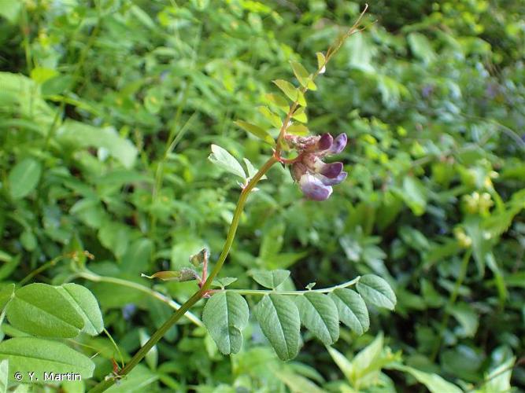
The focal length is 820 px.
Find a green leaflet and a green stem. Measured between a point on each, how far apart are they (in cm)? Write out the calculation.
Green leaflet: at (44, 312), depth ~ 23.5 cm
Green stem: at (292, 291), depth ~ 25.6 cm
Gap across the image ~ 7.2 cm
Depth gap = 25.6 - 23.5 = 2.1 cm
Total distance = sqrt(gap across the image**2 + depth gap**2) = sqrt(7.2**2 + 2.1**2) = 7.5 cm
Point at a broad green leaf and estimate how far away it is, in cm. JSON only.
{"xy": [97, 141], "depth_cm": 46.0}
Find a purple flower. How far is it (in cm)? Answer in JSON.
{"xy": [315, 165], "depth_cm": 24.3}
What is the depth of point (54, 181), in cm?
46.1
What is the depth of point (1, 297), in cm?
23.9
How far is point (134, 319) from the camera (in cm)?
48.6
